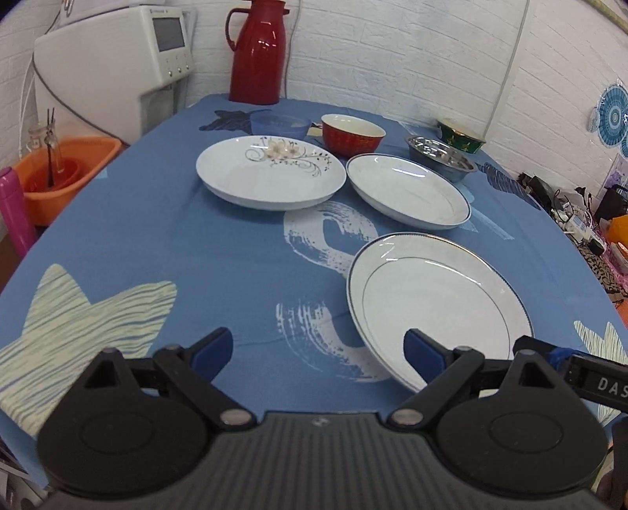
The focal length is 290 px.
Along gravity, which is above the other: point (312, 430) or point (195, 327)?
Point (312, 430)
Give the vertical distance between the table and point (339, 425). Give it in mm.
About 119 mm
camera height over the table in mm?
About 182 mm
